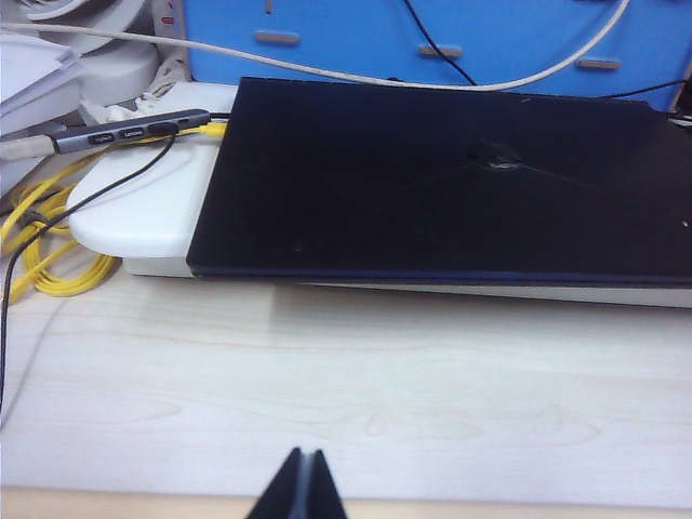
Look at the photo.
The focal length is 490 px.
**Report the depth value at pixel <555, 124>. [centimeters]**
Pixel <555, 124> sits about 38 cm away.

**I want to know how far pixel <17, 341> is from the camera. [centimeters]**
Its depth is about 26 cm.

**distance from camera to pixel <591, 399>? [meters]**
Somewhere near 0.26 m.

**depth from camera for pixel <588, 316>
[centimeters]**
Around 31 cm.

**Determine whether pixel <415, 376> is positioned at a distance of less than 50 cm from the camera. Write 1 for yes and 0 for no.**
1

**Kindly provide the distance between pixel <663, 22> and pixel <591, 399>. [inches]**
About 15 in.

